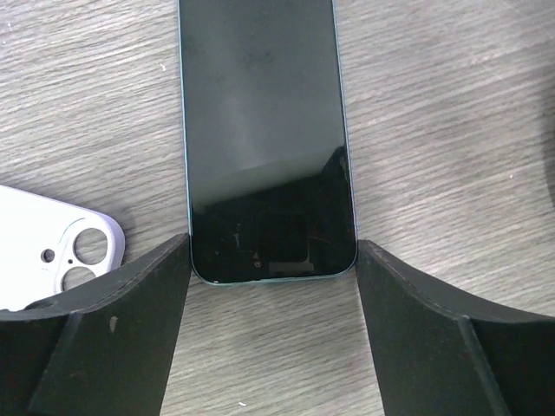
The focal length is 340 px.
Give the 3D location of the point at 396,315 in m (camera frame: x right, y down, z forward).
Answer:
(0.034, 0.031, 0.098)

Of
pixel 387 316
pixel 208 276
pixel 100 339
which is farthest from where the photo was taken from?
pixel 208 276

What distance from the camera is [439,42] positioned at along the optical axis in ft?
0.53

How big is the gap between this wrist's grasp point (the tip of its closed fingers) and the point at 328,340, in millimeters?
48

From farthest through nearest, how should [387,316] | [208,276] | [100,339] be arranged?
[208,276], [387,316], [100,339]

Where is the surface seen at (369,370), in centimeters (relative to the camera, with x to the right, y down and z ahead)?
(4.1, 7.3, 15.1)

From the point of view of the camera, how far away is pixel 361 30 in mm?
161

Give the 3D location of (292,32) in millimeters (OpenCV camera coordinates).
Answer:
(6, -79, 153)

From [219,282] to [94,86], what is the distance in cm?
10.7

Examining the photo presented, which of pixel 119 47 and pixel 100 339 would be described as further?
pixel 119 47

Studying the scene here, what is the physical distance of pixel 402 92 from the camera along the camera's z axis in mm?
159

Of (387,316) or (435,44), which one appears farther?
(435,44)

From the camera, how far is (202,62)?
151mm

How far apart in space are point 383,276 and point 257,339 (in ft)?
0.23

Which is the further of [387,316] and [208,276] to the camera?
[208,276]

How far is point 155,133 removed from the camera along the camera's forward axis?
0.15 m

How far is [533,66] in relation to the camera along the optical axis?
161mm

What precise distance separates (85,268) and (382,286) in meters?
0.13

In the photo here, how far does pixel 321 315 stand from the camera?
152 mm

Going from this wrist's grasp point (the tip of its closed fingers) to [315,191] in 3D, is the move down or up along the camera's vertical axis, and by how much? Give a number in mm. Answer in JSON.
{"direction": "up", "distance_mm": 25}

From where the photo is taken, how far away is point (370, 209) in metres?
0.15

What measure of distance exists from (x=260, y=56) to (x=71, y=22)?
0.09 metres

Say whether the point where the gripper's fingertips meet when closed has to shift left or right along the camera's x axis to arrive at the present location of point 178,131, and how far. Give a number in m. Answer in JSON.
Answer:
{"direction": "left", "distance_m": 0.043}

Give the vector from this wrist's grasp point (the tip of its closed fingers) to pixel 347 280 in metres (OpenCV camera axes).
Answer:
(0.034, 0.015, 0.004)

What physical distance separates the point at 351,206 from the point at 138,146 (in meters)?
0.10

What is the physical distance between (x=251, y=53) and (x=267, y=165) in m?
0.05

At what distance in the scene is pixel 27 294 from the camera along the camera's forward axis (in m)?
0.15
